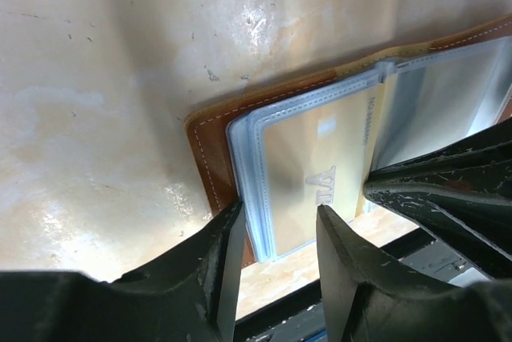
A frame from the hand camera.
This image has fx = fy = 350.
Sweeping the wallet closer to the gold card at x=318, y=142: fingers go on which side of the wallet, right or left, in the camera view? -> right
Would moving the wallet leftward in the camera view bring it horizontally closer to the gold card at x=318, y=142? -> yes
In a NumPy image array indexed as img[row, col] with row 0 at the top, is the row index of the gold card at x=318, y=142 smaller than that of the wallet? -> no
To drag a selection box from the center of the gold card at x=318, y=142 to the center of the wallet in top-origin pixel coordinates, would the y displacement be positive or negative? -> negative
